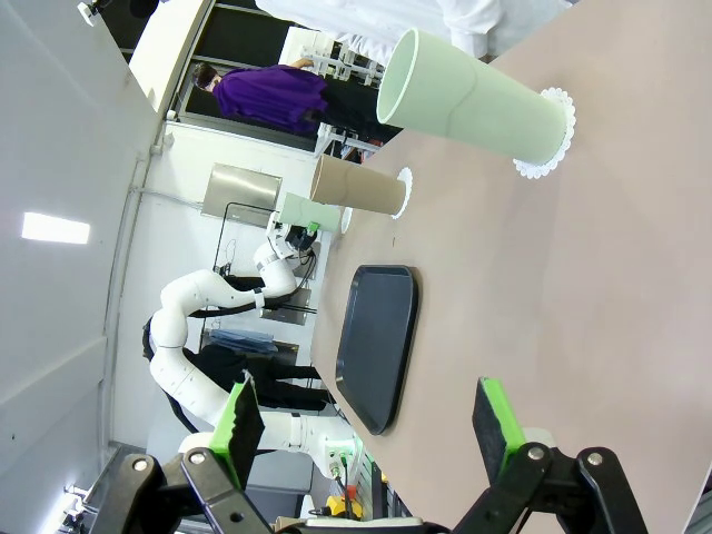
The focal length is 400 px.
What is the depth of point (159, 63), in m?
3.757
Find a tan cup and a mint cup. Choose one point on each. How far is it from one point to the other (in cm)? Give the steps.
Tan cup: at (342, 183), depth ~ 65.1 cm
Mint cup: at (438, 91), depth ~ 27.8 cm
Offset in the image plane ~ 9.0 cm
Depth offset = 65.1 - 27.8 = 37.3 cm
Distance = sqrt(offset in the image plane**2 + depth offset**2) = sqrt(9.0**2 + 37.3**2) = 38.4 cm
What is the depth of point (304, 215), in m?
1.091
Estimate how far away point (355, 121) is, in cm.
243.9
